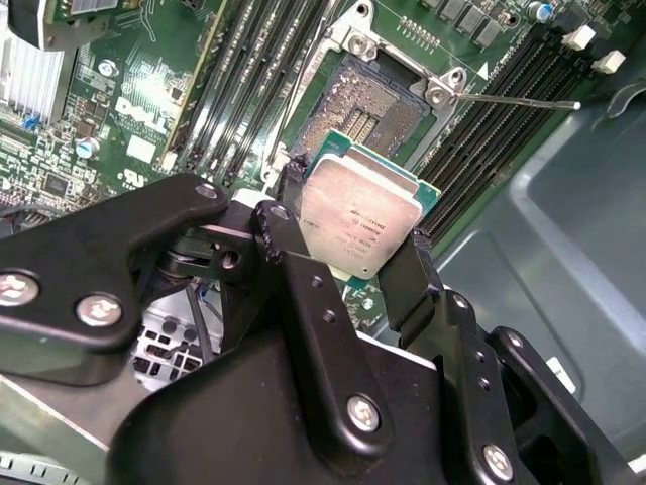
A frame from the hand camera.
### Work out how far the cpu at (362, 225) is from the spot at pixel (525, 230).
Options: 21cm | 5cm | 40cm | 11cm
11cm

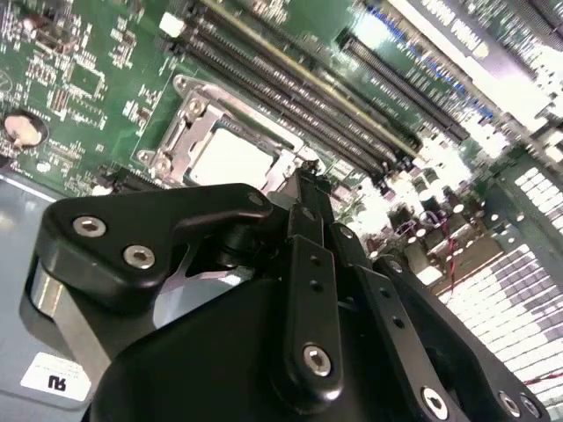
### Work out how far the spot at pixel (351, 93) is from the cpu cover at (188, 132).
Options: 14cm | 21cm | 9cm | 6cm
9cm

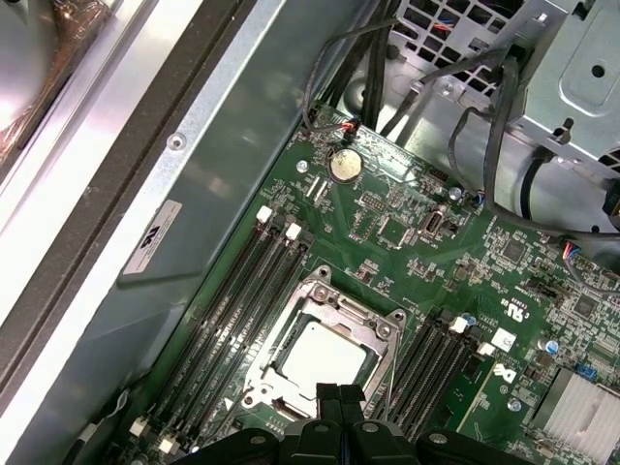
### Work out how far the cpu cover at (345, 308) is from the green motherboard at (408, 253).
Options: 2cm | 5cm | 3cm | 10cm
5cm

